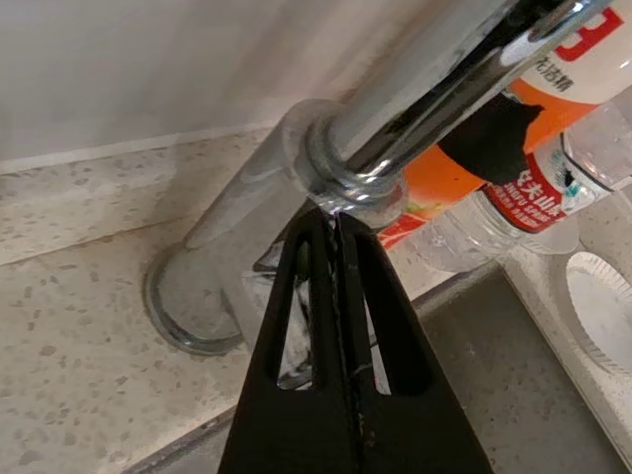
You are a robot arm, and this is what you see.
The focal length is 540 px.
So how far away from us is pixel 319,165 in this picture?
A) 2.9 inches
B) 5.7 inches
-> B
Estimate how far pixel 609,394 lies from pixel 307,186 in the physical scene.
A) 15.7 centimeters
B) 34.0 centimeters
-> B
